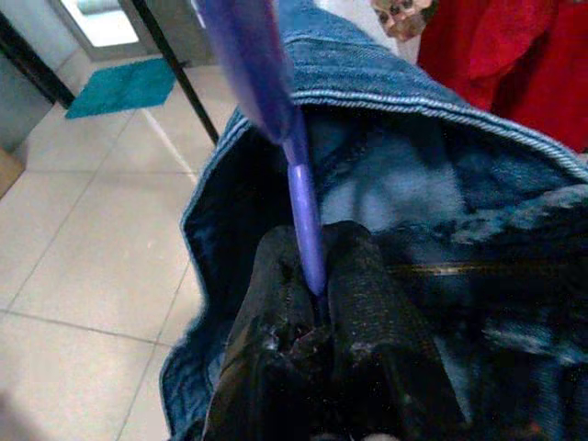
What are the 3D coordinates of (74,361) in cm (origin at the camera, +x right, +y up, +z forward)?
(-51.2, -33.7, 86.9)

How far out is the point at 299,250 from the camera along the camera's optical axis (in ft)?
0.239

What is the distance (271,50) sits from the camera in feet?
0.212

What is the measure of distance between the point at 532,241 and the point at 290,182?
0.080 m

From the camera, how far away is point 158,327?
874 mm

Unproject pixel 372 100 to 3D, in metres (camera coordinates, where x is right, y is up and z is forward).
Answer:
(0.018, 0.027, 0.086)

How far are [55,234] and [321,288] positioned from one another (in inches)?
49.79

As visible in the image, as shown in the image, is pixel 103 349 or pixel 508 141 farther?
pixel 103 349

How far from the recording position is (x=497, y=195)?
0.114 metres

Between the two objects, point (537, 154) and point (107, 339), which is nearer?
point (537, 154)

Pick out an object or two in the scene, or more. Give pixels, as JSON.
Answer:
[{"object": "purple plastic hanger", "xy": [265, 102]}]

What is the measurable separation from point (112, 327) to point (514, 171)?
38.67 inches

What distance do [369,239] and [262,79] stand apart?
3.9cm

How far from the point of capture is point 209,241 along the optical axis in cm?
12.1

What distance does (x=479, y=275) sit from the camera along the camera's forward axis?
12.3cm

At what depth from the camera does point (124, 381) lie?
82.4 centimetres

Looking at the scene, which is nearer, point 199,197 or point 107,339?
point 199,197

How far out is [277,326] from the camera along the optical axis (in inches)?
2.39
